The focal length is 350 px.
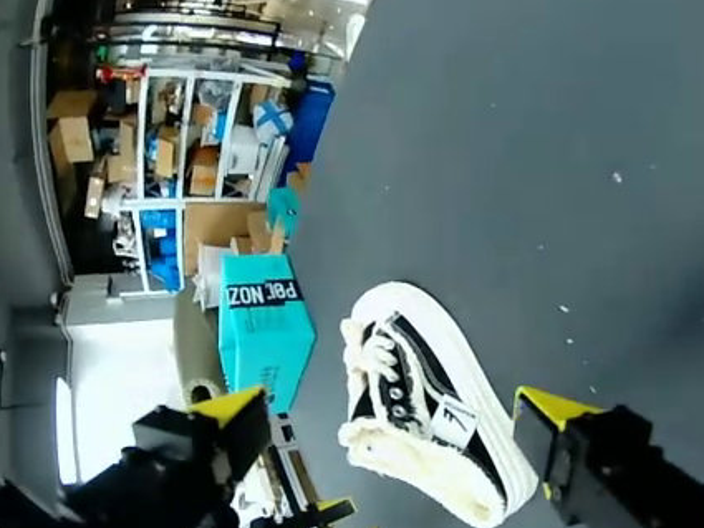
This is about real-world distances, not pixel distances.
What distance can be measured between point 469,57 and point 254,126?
104.04 inches

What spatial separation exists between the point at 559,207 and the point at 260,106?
2.523 meters

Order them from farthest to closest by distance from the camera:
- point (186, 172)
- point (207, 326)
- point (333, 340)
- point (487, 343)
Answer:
point (186, 172) → point (207, 326) → point (333, 340) → point (487, 343)

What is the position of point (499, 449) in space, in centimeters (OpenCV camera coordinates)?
(11.1, 14.5, 22.4)

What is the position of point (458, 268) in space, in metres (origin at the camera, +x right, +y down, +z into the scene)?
(0.095, 0.005, 0.301)

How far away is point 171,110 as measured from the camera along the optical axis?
2298 mm

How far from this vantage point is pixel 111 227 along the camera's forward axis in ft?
10.910

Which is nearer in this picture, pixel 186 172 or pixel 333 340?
pixel 333 340

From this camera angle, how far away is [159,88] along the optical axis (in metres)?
2.150

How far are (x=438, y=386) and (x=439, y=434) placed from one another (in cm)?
4.4

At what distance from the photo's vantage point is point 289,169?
247.0cm

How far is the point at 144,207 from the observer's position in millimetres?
2829

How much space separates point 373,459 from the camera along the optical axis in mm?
277

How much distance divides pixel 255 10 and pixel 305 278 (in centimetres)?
427.9

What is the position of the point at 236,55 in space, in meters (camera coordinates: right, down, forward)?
(-1.012, -1.723, 2.417)

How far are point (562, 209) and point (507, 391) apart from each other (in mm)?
151

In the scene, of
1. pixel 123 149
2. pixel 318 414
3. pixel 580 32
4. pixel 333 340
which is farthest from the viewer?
pixel 123 149

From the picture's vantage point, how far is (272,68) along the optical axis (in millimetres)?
2364

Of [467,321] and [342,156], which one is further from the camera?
[342,156]

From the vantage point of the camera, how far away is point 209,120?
96.17 inches

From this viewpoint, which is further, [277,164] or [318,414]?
[277,164]

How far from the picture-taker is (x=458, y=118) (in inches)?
11.42

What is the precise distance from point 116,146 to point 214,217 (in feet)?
3.835
